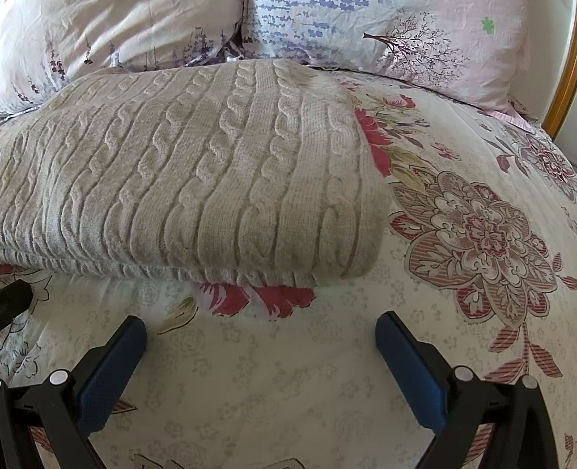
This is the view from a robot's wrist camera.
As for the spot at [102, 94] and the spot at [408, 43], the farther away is the spot at [408, 43].
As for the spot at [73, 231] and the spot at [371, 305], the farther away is the spot at [371, 305].
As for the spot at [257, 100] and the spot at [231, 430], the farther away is the spot at [257, 100].
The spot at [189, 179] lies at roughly 0.10 m from the camera.
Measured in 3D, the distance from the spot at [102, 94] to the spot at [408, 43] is 0.32 m.
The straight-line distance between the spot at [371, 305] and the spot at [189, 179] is 0.09 m.
